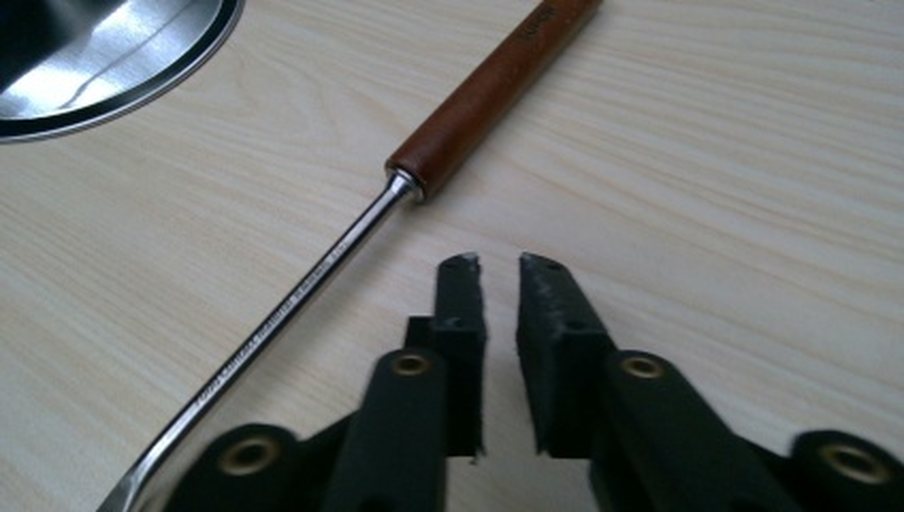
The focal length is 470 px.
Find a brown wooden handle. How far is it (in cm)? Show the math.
Pixel: (459, 122)
Opposite edges: (476, 69), (512, 103)
Size in the image = √((512 - 476)² + (103 - 69)²) = 50 px
True size ≈ 1.7 cm
Depth = focal length · true size / size in the image = 470 · 1.7 / 50 = 16.0 cm
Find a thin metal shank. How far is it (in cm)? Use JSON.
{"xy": [180, 423], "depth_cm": 11.1}
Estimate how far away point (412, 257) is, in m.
0.142
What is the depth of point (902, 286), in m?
0.129
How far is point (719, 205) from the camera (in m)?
0.145
